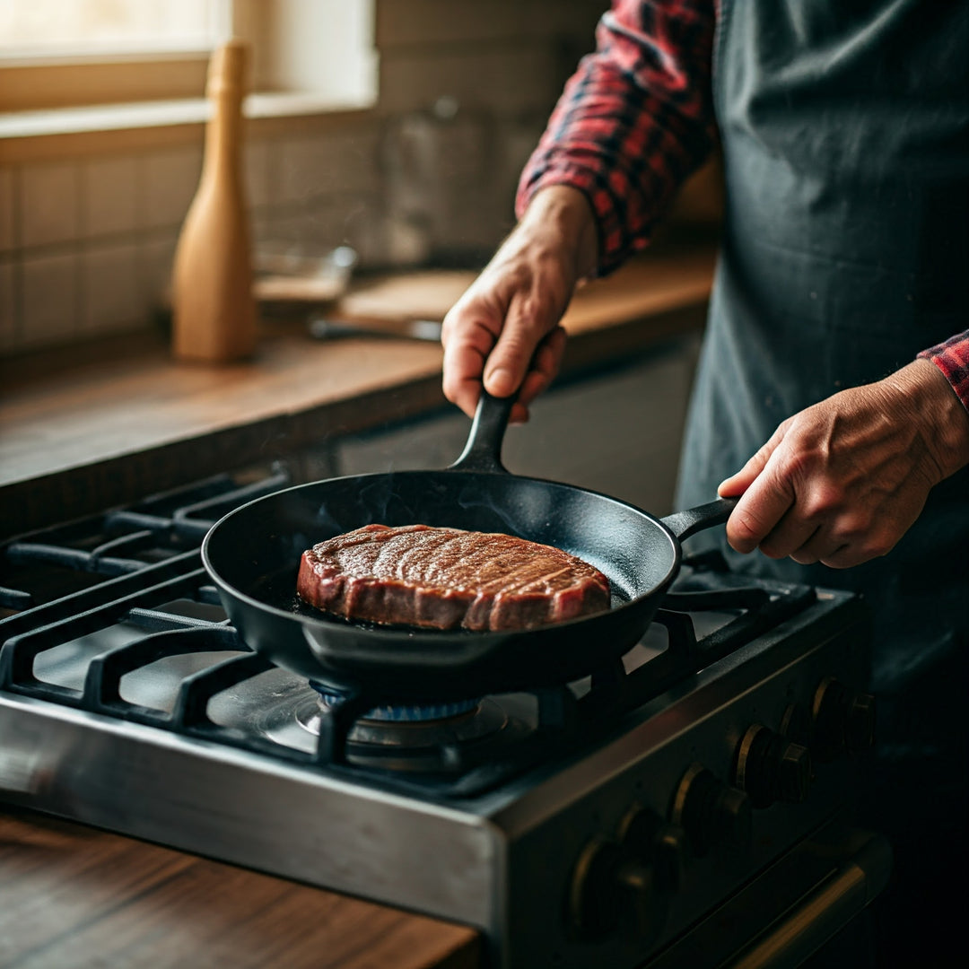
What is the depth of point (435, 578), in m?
0.94
